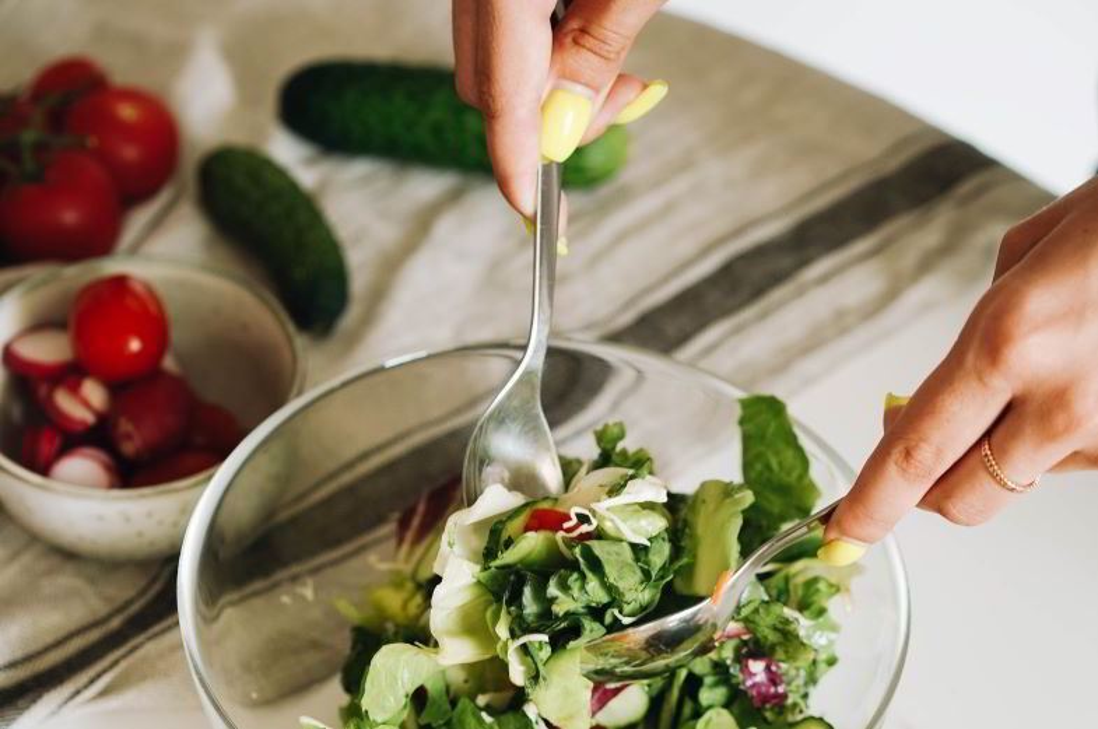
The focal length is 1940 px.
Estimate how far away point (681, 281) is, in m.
0.810
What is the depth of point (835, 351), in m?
0.775
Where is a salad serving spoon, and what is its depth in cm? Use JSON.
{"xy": [518, 403], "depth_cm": 62.8}
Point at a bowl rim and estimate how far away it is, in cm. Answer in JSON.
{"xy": [383, 365], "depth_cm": 67.1}
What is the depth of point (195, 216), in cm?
83.9
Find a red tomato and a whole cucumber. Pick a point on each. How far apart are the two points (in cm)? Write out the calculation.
Red tomato: at (129, 137), depth ≈ 83.8 cm
Whole cucumber: at (413, 119), depth ≈ 84.7 cm
Difference across the image ≈ 12.2 cm
Depth difference = 84.7 - 83.8 = 0.9 cm
Straight-line distance = √(difference across the image² + depth difference²) = √(12.2² + 0.9²) = 12.2 cm
